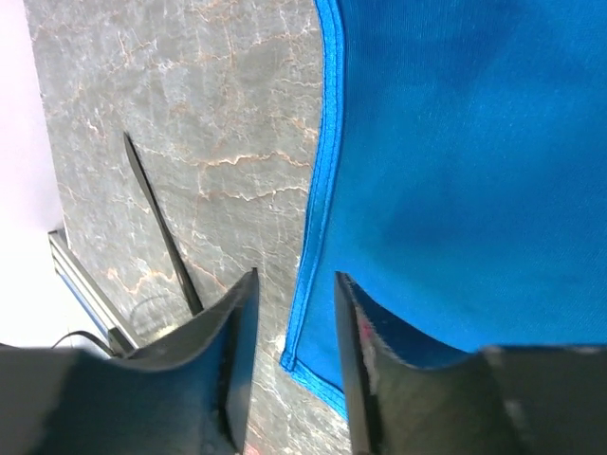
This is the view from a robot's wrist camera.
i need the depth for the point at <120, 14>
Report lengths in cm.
24.9 centimetres

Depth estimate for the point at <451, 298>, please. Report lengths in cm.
14.6 centimetres

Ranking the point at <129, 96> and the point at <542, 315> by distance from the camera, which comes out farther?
the point at <129, 96>

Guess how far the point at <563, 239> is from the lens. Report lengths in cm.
11.4 centimetres

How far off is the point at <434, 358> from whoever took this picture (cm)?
6.6 centimetres

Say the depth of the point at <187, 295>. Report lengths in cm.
29.4 centimetres

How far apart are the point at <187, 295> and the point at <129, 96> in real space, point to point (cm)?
15.7 centimetres

